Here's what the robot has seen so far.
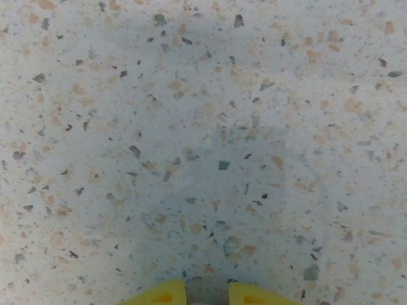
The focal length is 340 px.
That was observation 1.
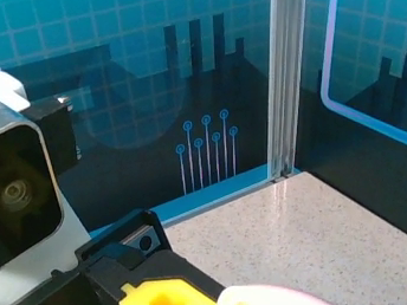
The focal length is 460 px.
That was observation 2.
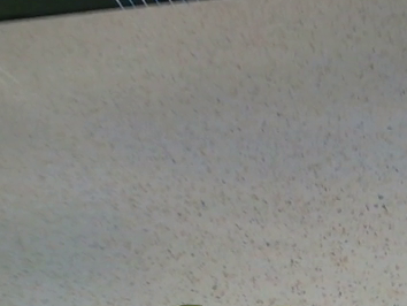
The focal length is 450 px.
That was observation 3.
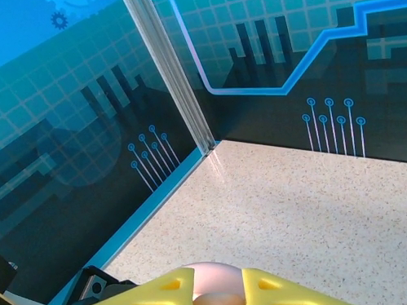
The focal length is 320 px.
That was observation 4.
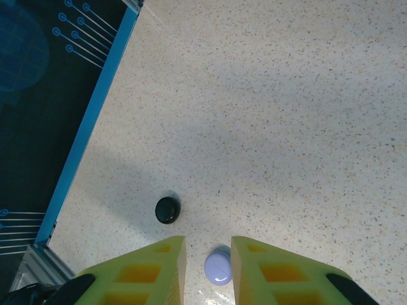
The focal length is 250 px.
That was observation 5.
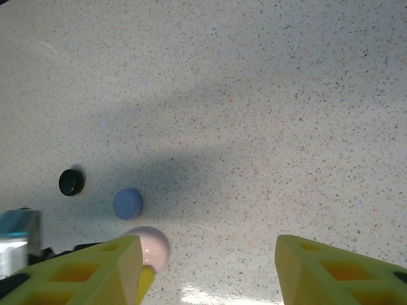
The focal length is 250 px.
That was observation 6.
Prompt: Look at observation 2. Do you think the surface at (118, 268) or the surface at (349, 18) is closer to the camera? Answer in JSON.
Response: {"result": "surface at (118, 268)"}

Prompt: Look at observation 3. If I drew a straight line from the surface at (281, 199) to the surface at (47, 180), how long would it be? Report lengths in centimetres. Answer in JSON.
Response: {"result_cm": 28.1}

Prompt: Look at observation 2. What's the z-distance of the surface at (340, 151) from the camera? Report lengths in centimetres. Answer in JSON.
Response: {"result_cm": 81.3}

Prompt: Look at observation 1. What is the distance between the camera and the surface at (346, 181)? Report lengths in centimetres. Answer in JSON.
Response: {"result_cm": 9.1}

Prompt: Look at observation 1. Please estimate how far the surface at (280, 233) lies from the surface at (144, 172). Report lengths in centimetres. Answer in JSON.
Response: {"result_cm": 4.2}

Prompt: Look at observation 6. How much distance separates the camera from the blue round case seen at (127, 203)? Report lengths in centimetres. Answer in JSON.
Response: {"result_cm": 38.0}

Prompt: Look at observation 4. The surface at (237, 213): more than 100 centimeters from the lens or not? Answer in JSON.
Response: {"result": false}

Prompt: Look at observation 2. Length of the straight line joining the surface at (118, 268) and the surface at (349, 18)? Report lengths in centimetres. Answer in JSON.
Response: {"result_cm": 66.9}

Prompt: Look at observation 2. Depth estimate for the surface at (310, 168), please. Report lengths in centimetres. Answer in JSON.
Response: {"result_cm": 89.4}

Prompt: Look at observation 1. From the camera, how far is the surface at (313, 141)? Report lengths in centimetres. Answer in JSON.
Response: {"result_cm": 9.3}

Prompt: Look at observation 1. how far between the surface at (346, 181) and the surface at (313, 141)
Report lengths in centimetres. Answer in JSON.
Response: {"result_cm": 1.5}

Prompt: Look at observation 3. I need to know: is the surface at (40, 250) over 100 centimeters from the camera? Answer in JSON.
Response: {"result": false}

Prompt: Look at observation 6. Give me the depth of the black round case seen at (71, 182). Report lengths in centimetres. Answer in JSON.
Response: {"result_cm": 44.0}

